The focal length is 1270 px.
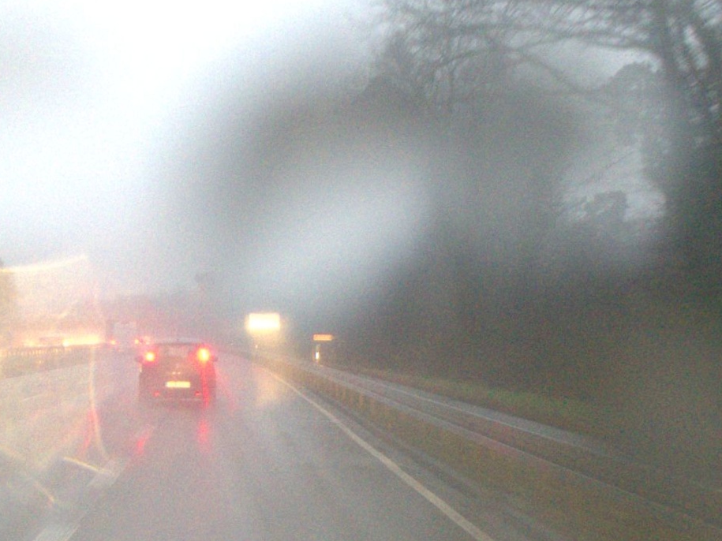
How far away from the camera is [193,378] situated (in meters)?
25.8

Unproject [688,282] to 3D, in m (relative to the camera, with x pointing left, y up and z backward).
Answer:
(-7.96, -0.30, -31.99)

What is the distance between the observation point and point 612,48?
3227 centimetres

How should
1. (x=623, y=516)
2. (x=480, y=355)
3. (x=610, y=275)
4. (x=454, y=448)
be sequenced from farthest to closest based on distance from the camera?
(x=480, y=355), (x=610, y=275), (x=454, y=448), (x=623, y=516)

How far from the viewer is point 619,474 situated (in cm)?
1368

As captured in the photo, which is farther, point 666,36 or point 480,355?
point 480,355

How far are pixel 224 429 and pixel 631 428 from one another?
818cm

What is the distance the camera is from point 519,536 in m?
10.0

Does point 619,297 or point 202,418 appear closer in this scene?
point 202,418

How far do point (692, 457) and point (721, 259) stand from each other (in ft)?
41.0

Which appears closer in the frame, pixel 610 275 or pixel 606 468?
pixel 606 468

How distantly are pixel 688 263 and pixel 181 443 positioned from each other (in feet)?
44.8

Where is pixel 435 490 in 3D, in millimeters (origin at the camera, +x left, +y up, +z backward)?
(-768, -2157, -13154)

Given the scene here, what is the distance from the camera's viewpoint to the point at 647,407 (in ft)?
89.7

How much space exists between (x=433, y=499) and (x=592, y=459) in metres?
3.00

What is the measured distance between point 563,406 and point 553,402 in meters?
0.24

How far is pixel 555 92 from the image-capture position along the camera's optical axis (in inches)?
1353

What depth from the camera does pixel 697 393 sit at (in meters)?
25.0

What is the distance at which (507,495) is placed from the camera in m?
12.3

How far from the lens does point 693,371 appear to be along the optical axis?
27.0m

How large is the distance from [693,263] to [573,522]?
2248 centimetres

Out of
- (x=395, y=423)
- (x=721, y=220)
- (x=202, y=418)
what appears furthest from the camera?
(x=721, y=220)

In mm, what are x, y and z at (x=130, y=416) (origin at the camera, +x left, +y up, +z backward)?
(4674, -2830, -25508)
